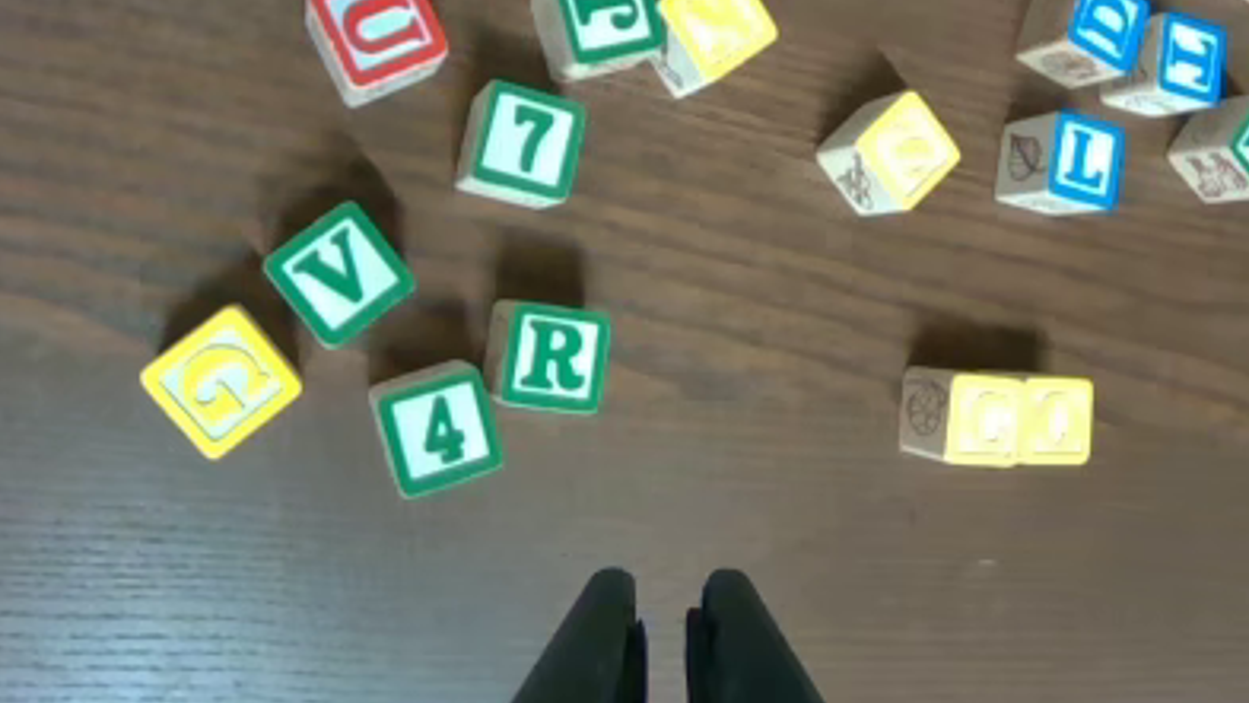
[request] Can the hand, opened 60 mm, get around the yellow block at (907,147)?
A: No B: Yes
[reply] B
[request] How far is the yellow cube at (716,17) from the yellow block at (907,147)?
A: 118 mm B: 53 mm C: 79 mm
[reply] C
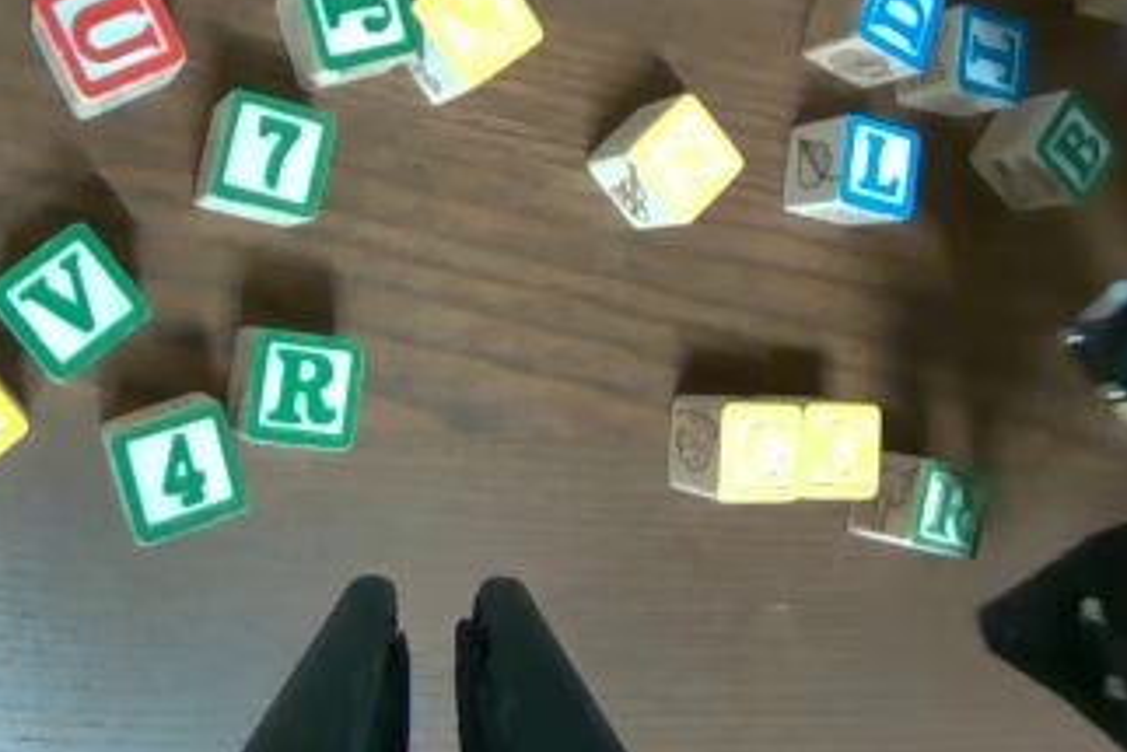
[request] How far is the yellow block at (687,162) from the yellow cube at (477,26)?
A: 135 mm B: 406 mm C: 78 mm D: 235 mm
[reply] C
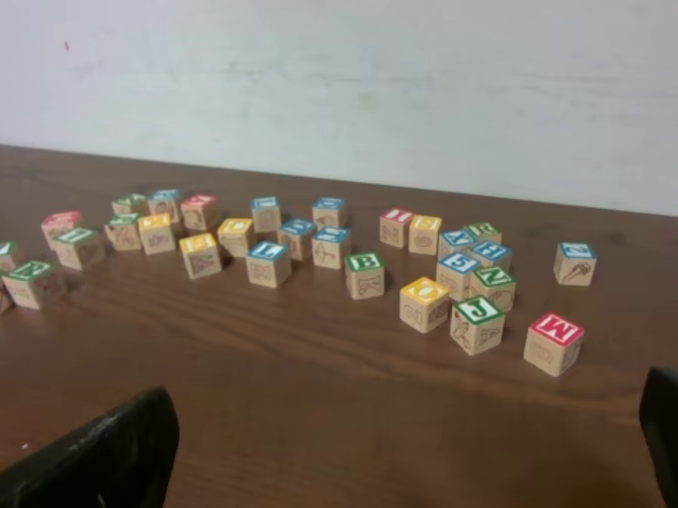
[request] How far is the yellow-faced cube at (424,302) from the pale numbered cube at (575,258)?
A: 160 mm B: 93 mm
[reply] A
